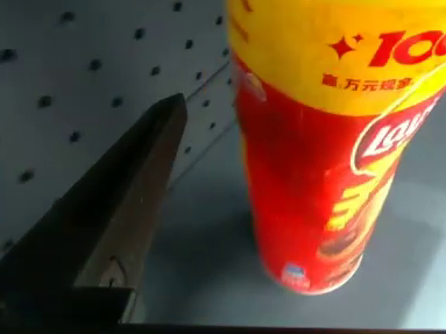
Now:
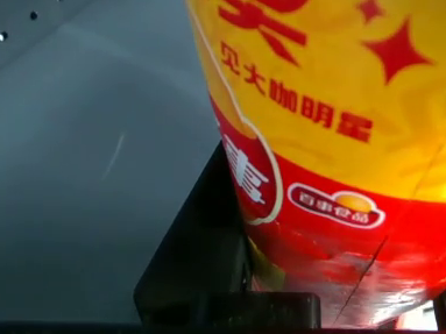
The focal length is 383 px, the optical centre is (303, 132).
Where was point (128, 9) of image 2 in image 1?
hidden
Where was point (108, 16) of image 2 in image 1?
hidden
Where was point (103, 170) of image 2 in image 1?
hidden
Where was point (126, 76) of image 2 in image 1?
hidden
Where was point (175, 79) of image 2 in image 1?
hidden
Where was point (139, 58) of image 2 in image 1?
hidden
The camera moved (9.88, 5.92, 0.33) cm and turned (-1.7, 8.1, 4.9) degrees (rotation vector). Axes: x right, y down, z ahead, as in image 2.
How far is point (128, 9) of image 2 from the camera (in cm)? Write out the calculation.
Same point in image 1: hidden, so can't triangulate
Estimated depth ≈ 30.0 cm
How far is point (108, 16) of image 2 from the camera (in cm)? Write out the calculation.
Same point in image 1: hidden, so can't triangulate
Estimated depth ≈ 29.4 cm
